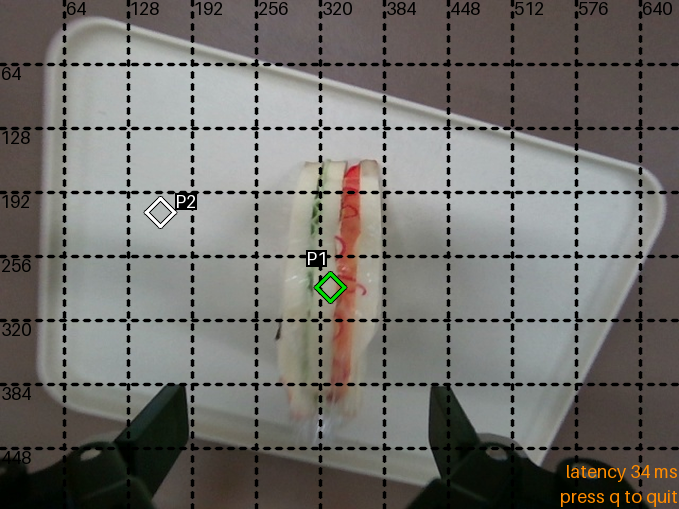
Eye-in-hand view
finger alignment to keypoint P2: 105 millimeters left, 65 millimeters up
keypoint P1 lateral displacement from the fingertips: 7 millimeters right
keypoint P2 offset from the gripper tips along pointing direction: 114 millimeters
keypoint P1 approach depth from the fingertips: 46 millimeters
